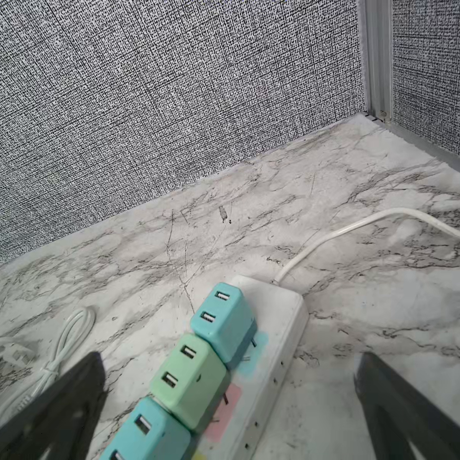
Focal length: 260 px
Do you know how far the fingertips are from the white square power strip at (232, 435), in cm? 10.8cm.
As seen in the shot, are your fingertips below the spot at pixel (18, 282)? Yes.
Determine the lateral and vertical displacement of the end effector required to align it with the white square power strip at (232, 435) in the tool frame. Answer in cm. 0.2cm left / 10.4cm down.
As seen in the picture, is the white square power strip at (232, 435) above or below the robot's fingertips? Below.
